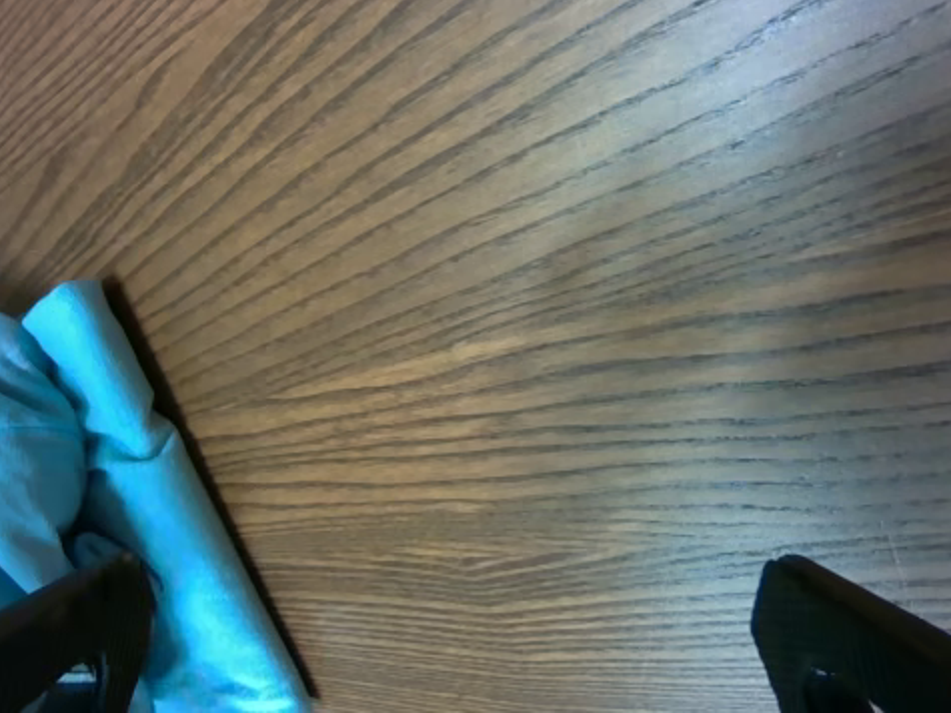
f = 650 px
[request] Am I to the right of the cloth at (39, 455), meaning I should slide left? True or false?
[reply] True
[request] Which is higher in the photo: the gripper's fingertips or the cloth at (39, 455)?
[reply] The cloth at (39, 455)
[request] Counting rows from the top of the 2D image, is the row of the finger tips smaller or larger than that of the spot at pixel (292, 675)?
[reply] Smaller
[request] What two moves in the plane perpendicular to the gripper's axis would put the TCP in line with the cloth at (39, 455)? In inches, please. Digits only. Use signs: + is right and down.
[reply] (-6.4, 2.8)
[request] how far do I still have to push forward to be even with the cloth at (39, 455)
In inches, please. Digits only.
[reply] 5.4
